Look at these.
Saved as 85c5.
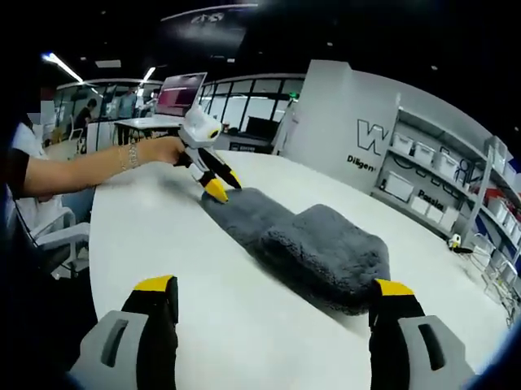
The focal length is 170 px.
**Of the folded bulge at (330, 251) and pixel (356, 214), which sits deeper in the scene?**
Pixel (356, 214)

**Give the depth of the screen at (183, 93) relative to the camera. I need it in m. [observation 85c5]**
0.60 m

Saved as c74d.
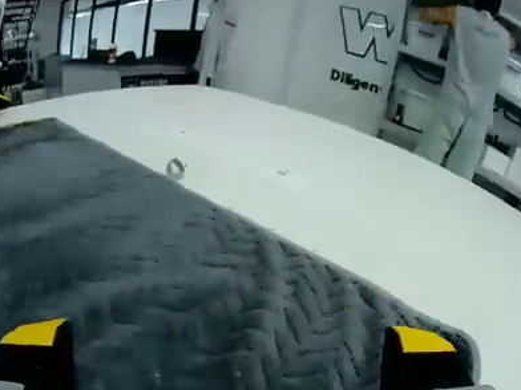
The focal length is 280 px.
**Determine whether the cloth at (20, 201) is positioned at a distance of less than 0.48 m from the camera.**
Yes

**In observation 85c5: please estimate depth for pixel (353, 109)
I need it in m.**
2.26 m

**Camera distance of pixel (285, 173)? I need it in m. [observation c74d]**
0.41 m

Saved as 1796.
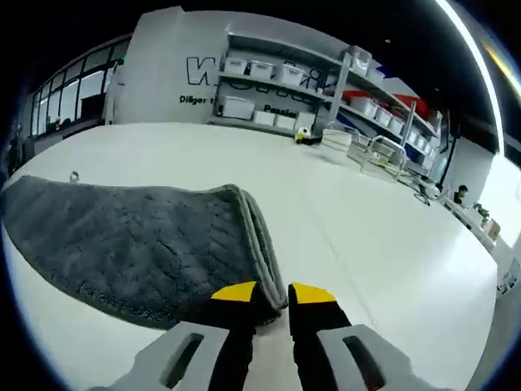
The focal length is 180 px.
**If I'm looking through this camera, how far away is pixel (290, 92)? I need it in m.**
2.33 m

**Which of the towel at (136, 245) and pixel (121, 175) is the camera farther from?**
Pixel (121, 175)

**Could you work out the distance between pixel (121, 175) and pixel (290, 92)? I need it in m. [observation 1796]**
2.68 m

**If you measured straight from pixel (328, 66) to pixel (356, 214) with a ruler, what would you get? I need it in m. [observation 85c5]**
3.03 m

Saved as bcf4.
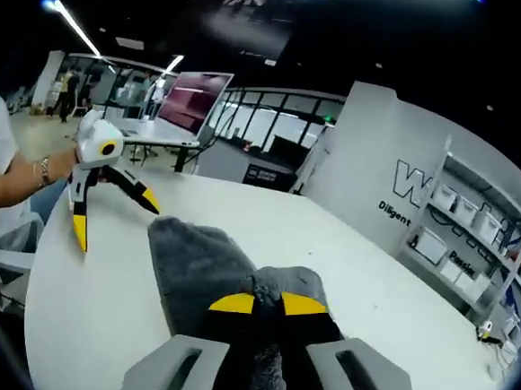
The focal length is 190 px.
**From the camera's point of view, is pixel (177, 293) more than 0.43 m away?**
No

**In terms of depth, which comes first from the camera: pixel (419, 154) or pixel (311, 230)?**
Pixel (311, 230)

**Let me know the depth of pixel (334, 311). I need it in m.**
0.29 m

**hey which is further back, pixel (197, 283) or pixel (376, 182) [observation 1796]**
Pixel (376, 182)

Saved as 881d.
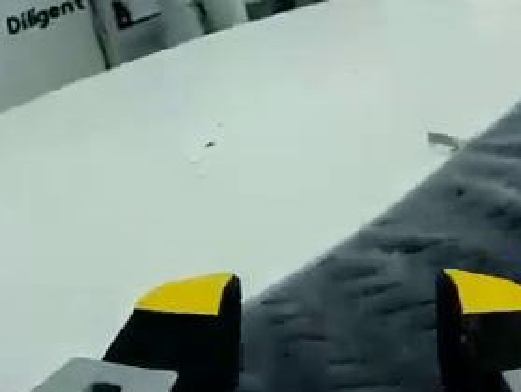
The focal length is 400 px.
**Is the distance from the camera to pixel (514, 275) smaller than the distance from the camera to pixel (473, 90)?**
Yes

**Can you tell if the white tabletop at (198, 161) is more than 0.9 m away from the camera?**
No

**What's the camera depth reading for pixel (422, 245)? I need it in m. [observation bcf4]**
1.47 m

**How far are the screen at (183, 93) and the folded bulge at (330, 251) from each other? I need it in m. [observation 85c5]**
0.83 m

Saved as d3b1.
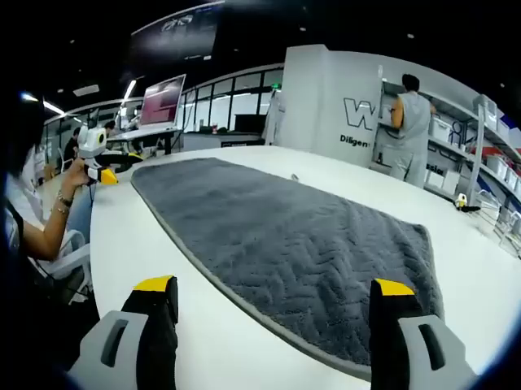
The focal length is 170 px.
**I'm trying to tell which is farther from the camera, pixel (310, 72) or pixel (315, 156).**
Pixel (310, 72)

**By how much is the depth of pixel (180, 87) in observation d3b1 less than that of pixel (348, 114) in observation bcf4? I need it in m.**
1.98 m

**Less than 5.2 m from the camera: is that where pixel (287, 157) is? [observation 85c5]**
Yes

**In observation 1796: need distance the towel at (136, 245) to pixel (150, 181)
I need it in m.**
0.16 m

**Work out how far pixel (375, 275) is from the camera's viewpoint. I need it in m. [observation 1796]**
0.16 m

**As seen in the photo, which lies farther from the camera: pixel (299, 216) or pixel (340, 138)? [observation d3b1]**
Pixel (340, 138)

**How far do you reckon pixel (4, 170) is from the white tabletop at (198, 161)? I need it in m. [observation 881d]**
0.32 m

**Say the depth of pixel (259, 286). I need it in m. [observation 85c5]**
0.19 m

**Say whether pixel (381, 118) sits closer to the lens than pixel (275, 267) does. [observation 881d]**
No

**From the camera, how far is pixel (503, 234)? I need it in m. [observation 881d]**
0.20 m

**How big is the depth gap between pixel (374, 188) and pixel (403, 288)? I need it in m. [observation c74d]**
0.20 m

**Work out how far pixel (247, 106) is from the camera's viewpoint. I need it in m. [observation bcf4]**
5.43 m

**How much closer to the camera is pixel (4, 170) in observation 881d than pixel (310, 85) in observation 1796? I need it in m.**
1.84 m

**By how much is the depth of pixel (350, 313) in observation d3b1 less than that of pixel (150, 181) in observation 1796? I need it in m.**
0.13 m

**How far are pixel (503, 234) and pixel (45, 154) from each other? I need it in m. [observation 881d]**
0.54 m

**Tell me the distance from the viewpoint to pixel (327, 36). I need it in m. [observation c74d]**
2.25 m

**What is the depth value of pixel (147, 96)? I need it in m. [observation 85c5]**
4.29 m

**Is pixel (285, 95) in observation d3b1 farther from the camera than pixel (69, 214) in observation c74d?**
Yes

